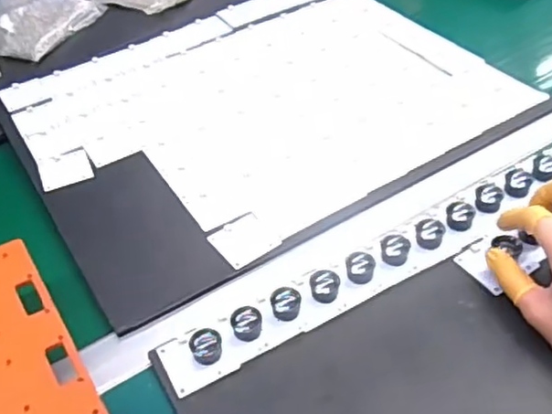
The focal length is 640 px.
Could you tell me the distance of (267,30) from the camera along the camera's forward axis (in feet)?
2.531

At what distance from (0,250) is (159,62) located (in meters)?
0.346

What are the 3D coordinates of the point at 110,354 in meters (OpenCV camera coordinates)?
(-0.121, 0.107, 0.462)

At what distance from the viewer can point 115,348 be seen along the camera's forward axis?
18.38 inches

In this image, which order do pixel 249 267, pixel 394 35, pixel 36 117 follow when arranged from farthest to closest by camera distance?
pixel 394 35 > pixel 36 117 > pixel 249 267

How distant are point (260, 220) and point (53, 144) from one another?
0.774 ft

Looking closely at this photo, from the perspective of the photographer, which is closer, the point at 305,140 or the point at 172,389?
the point at 172,389

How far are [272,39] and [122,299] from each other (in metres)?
0.390

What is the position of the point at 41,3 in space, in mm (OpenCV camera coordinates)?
(-305, -265, 808)

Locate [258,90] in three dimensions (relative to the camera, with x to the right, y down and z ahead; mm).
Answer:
(-20, -126, 690)

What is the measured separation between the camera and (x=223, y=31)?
2.539 ft

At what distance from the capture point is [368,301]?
49.2 cm

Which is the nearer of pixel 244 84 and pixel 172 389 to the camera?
pixel 172 389

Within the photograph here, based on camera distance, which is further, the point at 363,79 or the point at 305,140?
the point at 363,79

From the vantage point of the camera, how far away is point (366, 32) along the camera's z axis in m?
0.754

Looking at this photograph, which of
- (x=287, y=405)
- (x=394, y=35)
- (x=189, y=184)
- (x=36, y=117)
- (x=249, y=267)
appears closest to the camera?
(x=287, y=405)

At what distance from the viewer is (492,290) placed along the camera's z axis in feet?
1.603

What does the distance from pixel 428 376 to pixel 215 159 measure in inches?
11.03

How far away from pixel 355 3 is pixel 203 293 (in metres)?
0.467

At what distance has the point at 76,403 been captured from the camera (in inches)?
15.09

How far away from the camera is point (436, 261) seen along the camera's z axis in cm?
51.2

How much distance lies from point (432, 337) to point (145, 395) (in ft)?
0.675

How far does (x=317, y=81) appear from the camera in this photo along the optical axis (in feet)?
2.292
